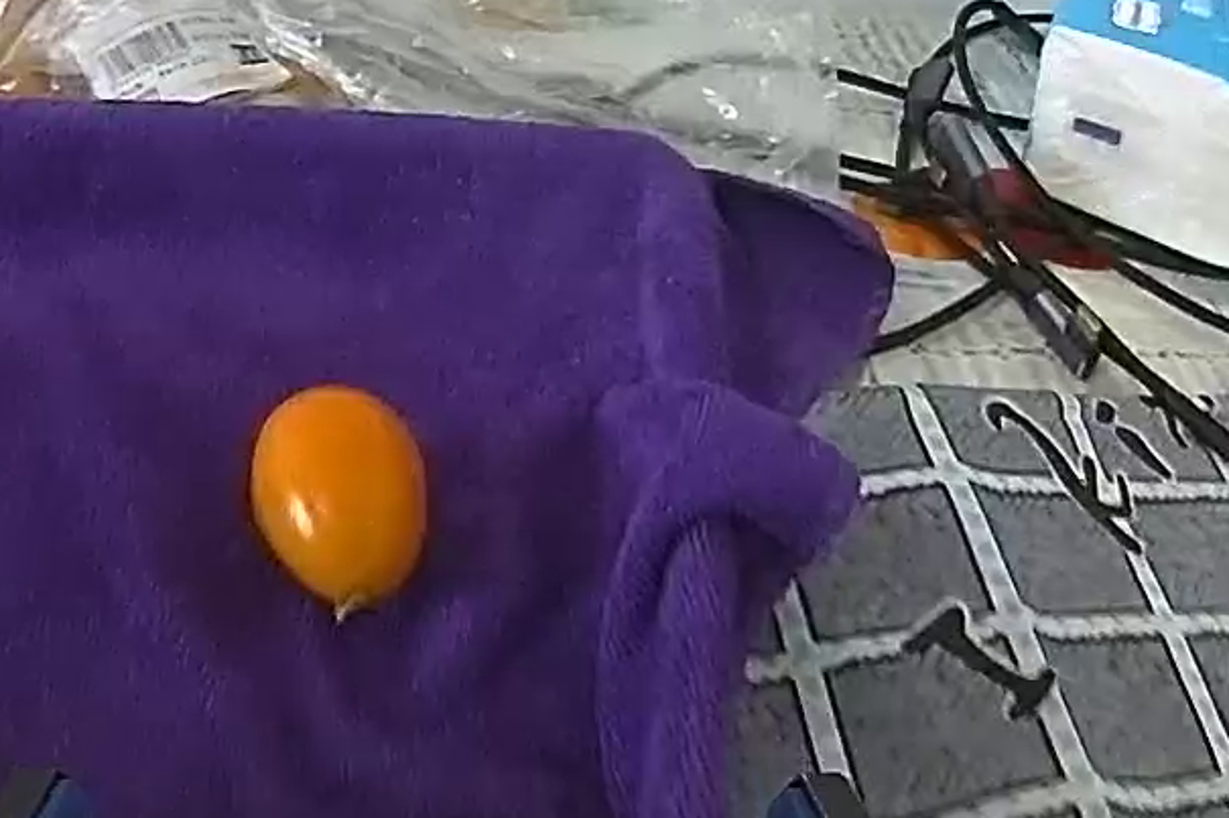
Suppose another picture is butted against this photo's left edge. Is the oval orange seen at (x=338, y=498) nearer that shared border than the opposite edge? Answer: Yes
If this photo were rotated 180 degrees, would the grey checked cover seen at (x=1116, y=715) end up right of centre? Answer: No
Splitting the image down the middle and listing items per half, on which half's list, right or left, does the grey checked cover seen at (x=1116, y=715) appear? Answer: Right
